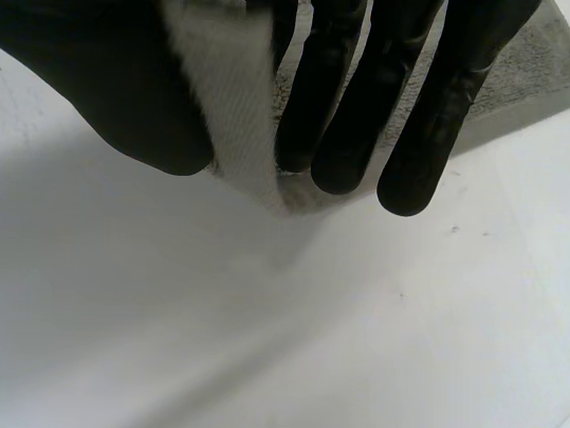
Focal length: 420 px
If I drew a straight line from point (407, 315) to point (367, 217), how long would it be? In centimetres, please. Approx. 5.4 centimetres
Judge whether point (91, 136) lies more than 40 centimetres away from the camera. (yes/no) No
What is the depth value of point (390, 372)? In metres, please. Approx. 0.208 metres
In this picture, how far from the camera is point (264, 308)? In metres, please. Approx. 0.185 metres
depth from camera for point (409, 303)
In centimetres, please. Approx. 21.9 centimetres
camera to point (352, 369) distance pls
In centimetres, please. Approx. 19.9 centimetres
